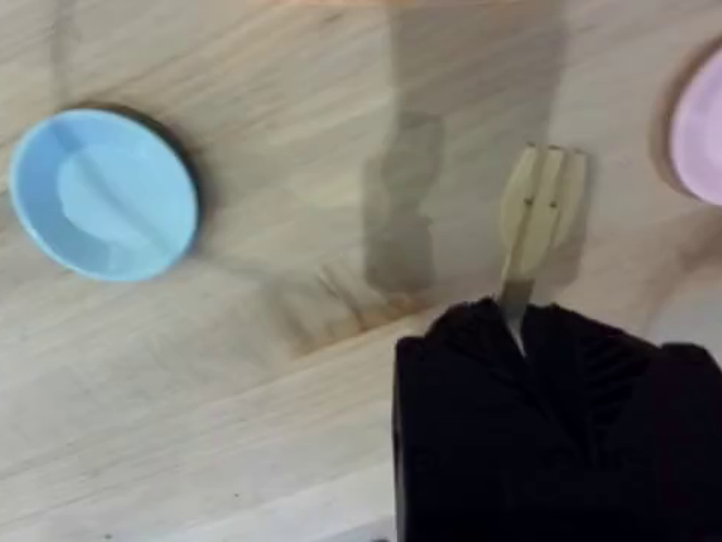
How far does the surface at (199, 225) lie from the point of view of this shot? 10.4 in from the camera.
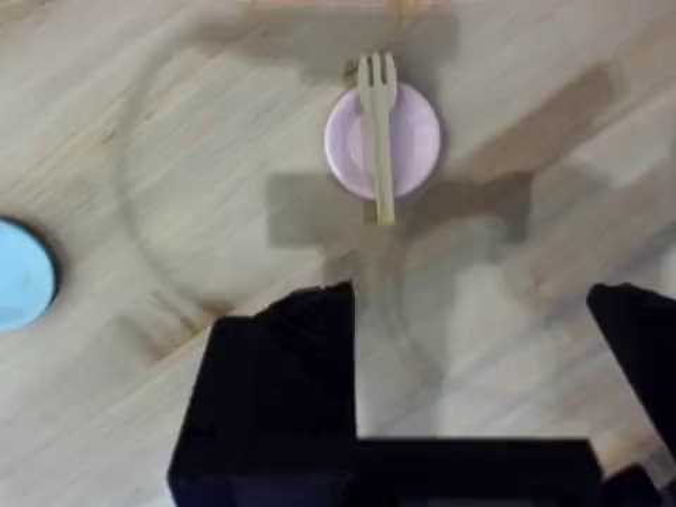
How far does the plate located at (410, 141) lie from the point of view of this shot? 13.9 in from the camera.
